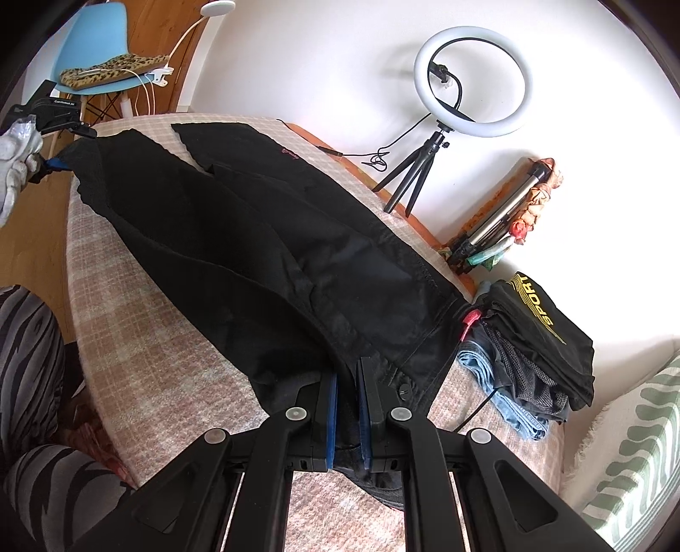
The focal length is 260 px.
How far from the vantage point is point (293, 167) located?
43.6 centimetres

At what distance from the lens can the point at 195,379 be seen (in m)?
0.170

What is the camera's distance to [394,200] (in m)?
0.507

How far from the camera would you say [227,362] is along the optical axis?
0.193 m

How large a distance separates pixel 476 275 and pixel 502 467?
0.558 metres

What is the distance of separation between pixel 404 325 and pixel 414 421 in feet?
0.805

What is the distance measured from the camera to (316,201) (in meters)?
0.393

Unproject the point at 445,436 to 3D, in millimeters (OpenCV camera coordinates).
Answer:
(31, 44, 68)

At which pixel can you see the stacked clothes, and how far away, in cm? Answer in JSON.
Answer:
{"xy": [535, 339], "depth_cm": 27.6}

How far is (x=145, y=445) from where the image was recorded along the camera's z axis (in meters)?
0.120

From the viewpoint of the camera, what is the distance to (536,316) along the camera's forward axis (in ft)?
1.149

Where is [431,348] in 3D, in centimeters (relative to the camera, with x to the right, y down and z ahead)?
(11.0, 6.8, 30.8)

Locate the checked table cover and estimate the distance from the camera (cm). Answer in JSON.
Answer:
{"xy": [170, 360], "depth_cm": 16.7}

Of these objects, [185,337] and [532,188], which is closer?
[185,337]

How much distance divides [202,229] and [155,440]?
0.205m

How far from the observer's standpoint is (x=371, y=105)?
0.567 metres

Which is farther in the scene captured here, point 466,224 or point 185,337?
point 466,224

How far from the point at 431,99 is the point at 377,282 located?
389mm

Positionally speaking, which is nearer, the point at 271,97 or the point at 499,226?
the point at 499,226
